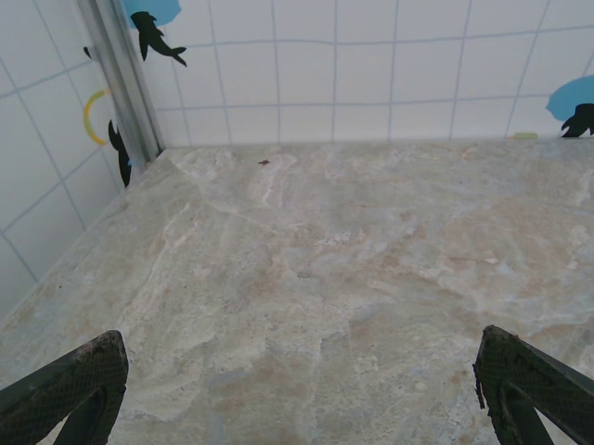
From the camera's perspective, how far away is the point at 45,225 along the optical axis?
36.8 cm

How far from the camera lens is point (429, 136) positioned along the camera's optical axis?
1.584 feet

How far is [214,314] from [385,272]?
128 mm

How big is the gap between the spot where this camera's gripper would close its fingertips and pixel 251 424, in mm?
123

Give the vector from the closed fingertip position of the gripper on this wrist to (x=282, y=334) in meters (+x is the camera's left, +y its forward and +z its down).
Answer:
(0.010, 0.140, 0.038)

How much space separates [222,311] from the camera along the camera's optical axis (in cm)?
25.5

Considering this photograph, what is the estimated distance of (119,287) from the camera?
28.4 cm

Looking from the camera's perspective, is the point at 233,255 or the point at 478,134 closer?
the point at 233,255

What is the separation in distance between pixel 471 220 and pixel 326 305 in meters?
0.16

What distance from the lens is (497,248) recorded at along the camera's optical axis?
0.920 feet

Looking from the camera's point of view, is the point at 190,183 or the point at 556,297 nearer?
the point at 556,297

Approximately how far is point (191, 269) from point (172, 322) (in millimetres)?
53

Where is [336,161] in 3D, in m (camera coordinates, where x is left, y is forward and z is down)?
(-0.047, 0.418, -0.072)

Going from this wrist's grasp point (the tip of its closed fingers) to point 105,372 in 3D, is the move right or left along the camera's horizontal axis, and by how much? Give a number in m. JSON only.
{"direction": "left", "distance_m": 0.046}

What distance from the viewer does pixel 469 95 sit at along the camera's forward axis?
0.45 m

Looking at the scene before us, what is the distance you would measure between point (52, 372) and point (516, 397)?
0.10m

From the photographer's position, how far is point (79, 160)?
41.4cm

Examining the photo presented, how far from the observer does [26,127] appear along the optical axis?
34.4cm

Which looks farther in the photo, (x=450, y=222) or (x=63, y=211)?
(x=63, y=211)

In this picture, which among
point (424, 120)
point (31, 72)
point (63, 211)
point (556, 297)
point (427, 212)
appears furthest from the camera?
point (424, 120)

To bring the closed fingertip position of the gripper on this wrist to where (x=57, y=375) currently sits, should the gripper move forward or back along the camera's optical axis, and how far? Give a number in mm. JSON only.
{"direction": "back", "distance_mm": 26}

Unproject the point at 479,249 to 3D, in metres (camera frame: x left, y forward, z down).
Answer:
(-0.143, 0.282, 0.020)

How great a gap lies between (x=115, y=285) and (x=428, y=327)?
0.771 feet

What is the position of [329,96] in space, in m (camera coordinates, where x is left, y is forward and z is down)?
(-0.043, 0.467, -0.164)

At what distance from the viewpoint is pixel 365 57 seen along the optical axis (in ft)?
1.43

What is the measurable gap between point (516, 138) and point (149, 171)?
0.47 meters

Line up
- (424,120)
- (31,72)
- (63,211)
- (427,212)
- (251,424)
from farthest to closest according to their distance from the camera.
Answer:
(424,120)
(63,211)
(31,72)
(427,212)
(251,424)
